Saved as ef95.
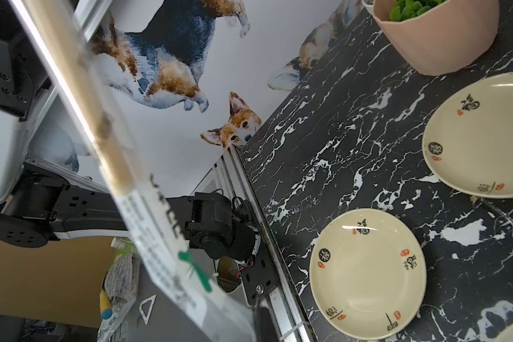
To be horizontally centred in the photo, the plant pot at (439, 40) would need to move left.
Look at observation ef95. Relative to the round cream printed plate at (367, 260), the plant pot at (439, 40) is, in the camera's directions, 8.1 cm right, 26.1 cm up and 2.0 cm back.
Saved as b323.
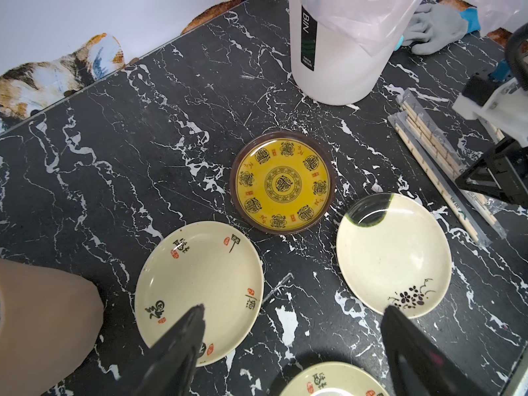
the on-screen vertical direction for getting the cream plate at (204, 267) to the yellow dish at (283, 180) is up
